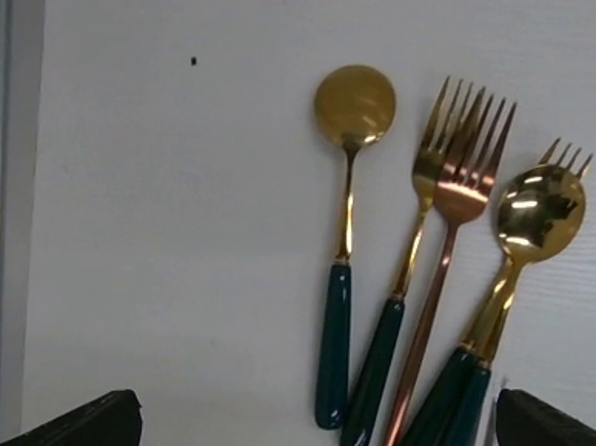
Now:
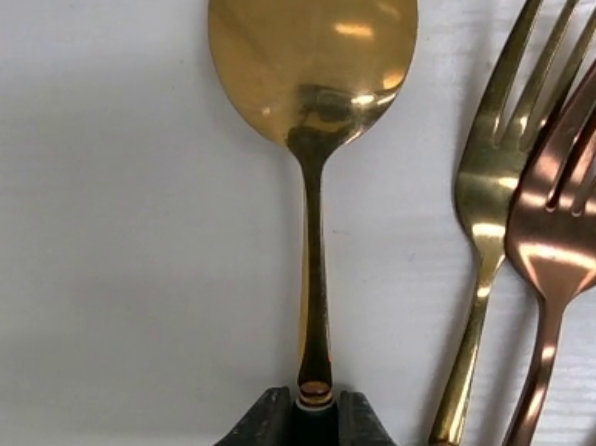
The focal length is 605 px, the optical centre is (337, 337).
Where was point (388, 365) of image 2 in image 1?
[377, 255]
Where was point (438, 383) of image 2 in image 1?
[400, 267]
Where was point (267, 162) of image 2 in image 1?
[331, 156]
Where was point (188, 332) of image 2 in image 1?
[284, 231]
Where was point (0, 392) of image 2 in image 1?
[186, 255]
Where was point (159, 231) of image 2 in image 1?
[279, 182]
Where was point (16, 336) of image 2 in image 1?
[202, 226]
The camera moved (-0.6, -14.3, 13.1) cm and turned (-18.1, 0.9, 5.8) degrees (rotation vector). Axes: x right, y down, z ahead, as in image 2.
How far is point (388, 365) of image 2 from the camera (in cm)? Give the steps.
In image 1: (377, 255)
Lens distortion: small
Corrected for the turn = (377, 255) rotated by (18.1, -0.9, -5.8) degrees = (351, 41)
Disparity in y = 41 - 365 = -324 px
Pixels from centre = 41 - 337 = -296 px
Depth = (focal length × move down - pixels from centre × move ahead) / disparity = (605 × (-14.3) - (-296) × 13.1) / (-324) = (-8651.5 - (-3877.6)) / (-324) = -4773.9 / (-324) = 14.7 cm
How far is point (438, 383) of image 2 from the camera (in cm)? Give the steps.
In image 1: (400, 267)
Lens distortion: small
Corrected for the turn = (400, 267) rotated by (18.1, -0.9, -5.8) degrees = (377, 53)
Disparity in y = 53 - 383 = -330 px
Pixels from centre = 53 - 337 = -284 px
Depth = (focal length × move down - pixels from centre × move ahead) / disparity = (605 × (-14.3) - (-284) × 13.1) / (-330) = (-8651.5 - (-3720.4)) / (-330) = -4931.1 / (-330) = 14.9 cm
